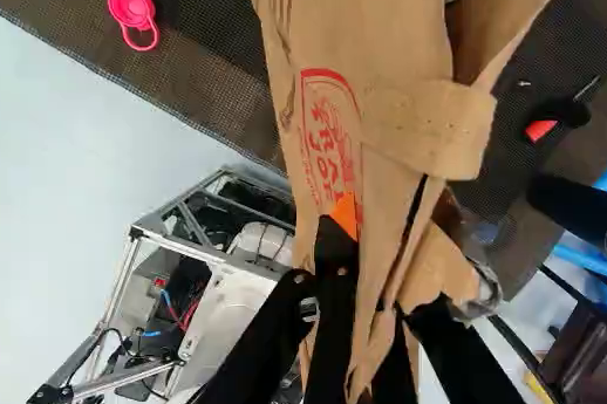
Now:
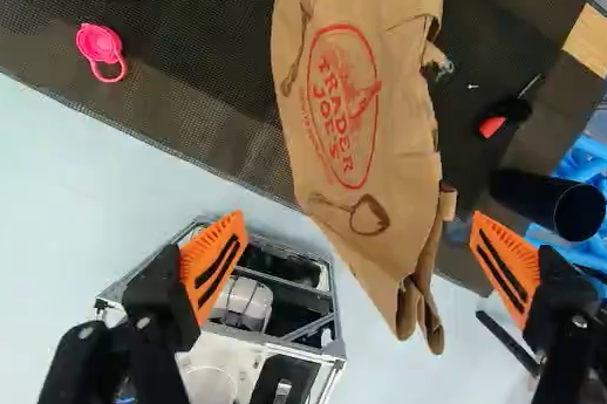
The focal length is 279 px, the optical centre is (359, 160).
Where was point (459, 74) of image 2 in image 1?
[513, 68]
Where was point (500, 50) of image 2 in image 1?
[560, 46]
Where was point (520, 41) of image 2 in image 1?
[583, 38]
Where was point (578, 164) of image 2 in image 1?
[606, 169]
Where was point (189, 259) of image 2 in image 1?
moved
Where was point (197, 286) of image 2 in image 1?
moved
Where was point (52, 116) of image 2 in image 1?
[73, 77]
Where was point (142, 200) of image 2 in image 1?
[160, 169]
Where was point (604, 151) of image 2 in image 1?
out of view
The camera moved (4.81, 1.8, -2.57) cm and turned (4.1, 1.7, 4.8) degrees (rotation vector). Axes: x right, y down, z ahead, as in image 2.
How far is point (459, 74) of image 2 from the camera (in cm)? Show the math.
In image 1: (513, 68)
Lens distortion: small
Without the rotation = (513, 68) rotated by (-4.1, -1.7, -4.8) degrees = (492, 79)
Disparity in x = 492 - 459 = 33 px
Pixels from centre = 492 - 359 = 133 px
Depth = (focal length * move right - pixels from centre * move ahead) / disparity = (279 * 4.81 - 133 * (-2.57)) / 33 = (1341.99 - (-341.81)) / 33 = 1683.8 / 33 = 51.0 cm
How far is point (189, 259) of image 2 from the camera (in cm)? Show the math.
In image 1: it moved, so can't triangulate
Depth ≈ 13.0 cm
